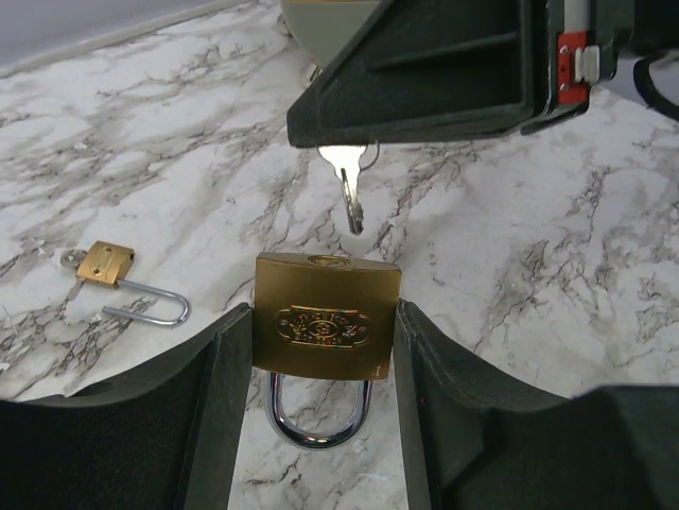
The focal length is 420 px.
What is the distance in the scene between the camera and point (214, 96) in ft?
1.40

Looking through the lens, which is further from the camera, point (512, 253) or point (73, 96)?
point (73, 96)

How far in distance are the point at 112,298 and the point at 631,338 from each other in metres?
0.36

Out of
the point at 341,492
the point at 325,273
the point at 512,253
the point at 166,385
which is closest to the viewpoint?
the point at 166,385

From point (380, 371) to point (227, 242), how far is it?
20.7 centimetres

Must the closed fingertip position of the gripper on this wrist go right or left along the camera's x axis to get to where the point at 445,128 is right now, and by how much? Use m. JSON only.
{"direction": "right", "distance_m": 0.040}

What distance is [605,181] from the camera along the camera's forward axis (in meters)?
0.40

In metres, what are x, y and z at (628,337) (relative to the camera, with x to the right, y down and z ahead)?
(0.206, 0.055, 0.297)

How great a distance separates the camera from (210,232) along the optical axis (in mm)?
319

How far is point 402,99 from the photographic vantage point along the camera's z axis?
0.14m

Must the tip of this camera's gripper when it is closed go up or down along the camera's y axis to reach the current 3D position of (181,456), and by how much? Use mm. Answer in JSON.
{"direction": "down", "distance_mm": 18}

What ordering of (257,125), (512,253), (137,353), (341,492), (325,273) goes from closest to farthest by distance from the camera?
(325,273) → (341,492) → (137,353) → (512,253) → (257,125)

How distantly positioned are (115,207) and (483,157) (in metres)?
0.33

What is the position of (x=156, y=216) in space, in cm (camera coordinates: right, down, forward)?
(-14.6, -3.5, 32.3)

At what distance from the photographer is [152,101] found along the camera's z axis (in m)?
0.41

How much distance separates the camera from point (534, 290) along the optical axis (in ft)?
1.03

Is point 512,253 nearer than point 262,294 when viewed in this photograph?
No

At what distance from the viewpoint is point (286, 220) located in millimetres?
334

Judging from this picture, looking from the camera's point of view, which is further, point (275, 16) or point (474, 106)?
point (275, 16)

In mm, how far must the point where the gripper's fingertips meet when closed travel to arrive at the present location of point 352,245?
178

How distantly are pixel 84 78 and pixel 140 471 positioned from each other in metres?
0.49

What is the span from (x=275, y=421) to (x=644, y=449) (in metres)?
0.14

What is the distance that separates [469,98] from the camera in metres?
0.14

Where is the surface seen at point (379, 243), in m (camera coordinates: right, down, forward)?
(0.028, -0.013, 0.328)

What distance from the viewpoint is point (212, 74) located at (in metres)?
0.45

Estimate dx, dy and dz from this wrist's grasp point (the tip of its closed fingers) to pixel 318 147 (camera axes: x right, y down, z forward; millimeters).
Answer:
(-2, -59, 0)

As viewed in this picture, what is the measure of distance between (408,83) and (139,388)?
12.2 centimetres
